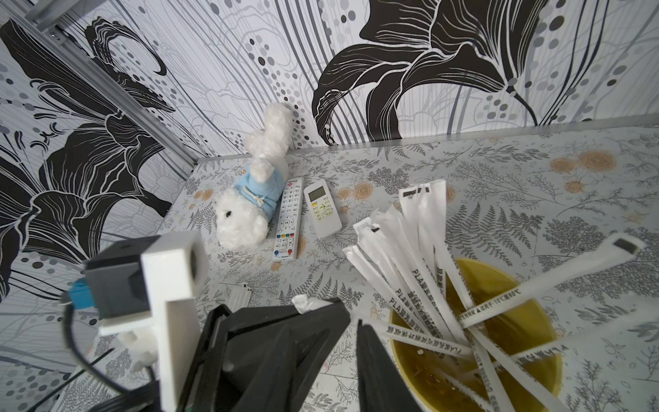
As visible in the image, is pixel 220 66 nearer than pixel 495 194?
No

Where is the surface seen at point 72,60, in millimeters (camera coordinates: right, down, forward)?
(-608, -324, 552)

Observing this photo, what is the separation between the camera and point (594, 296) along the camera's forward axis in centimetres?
27.6

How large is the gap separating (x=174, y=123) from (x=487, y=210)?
82.5 cm

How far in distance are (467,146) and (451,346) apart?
0.36 meters

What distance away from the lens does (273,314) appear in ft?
0.53

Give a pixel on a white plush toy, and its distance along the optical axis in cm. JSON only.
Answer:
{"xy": [250, 213], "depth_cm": 44.7}

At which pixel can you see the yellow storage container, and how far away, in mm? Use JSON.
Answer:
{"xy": [528, 321], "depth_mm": 186}

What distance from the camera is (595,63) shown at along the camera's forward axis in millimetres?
336

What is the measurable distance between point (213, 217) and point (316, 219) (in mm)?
317

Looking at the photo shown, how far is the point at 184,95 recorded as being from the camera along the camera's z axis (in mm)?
598

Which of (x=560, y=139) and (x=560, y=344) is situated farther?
(x=560, y=139)

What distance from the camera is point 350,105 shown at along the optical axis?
1.636ft

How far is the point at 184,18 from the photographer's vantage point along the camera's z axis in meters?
0.43

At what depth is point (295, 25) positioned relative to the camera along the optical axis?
15.73 inches

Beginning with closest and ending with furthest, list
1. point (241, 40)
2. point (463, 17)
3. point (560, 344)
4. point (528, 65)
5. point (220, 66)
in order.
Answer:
point (560, 344)
point (463, 17)
point (528, 65)
point (241, 40)
point (220, 66)

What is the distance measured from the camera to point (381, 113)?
495 mm

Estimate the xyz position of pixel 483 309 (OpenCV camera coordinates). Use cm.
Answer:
(13.9, 8.6, 20.5)

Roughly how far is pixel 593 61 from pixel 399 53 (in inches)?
10.80
